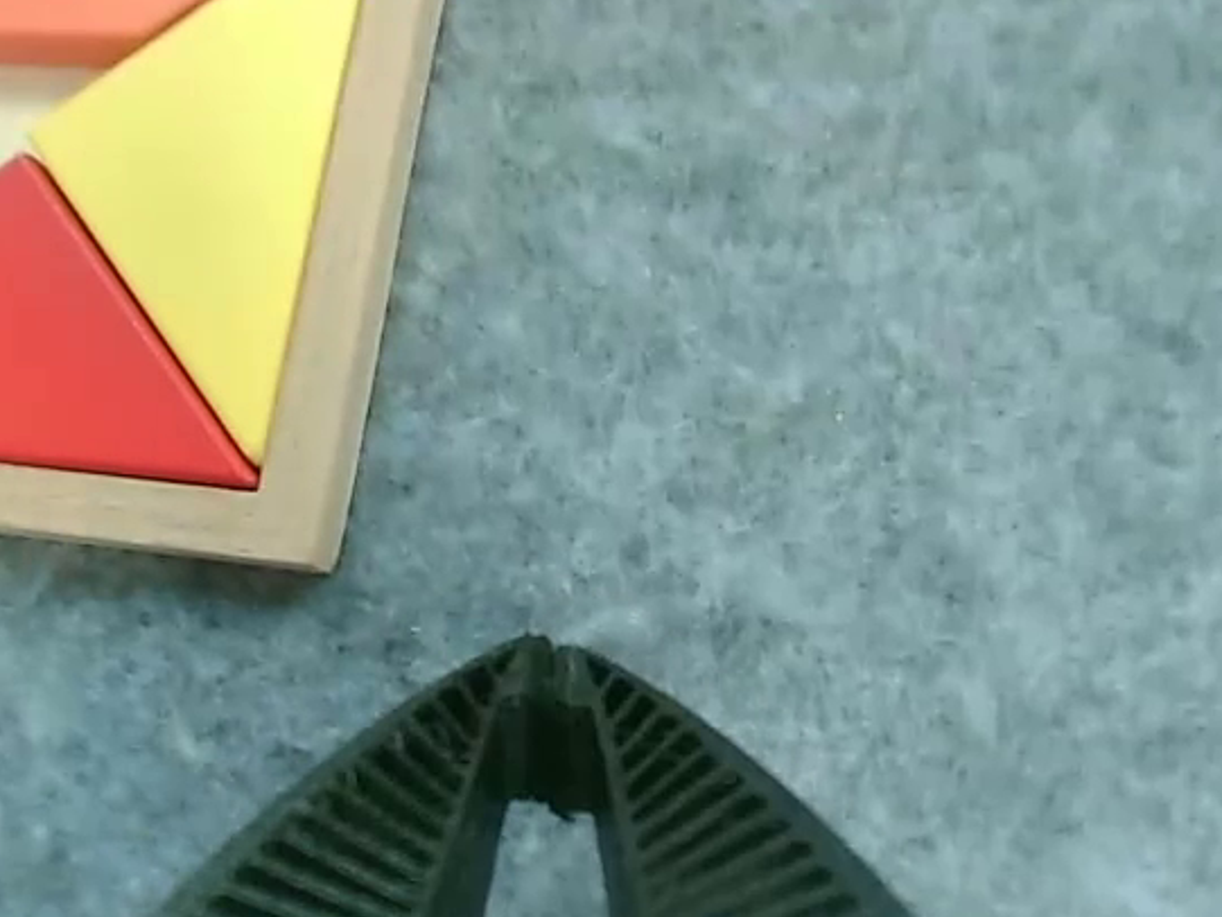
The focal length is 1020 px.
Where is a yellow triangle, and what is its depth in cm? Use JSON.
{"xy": [188, 156], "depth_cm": 15.5}
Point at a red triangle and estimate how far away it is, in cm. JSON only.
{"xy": [16, 351], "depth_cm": 15.0}
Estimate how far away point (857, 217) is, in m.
0.152
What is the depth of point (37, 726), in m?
0.147
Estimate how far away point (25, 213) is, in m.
0.155
